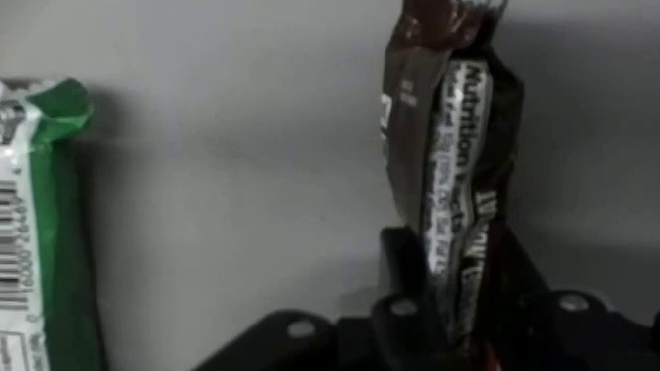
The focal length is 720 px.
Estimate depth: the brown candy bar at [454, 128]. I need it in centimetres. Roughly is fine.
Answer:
13 centimetres
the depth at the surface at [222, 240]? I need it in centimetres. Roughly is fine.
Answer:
19 centimetres
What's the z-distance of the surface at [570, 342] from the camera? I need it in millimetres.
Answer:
114 millimetres
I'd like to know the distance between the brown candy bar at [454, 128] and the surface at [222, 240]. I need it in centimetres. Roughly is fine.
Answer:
8 centimetres
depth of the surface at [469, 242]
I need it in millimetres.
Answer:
144 millimetres
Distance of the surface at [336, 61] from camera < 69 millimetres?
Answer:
no
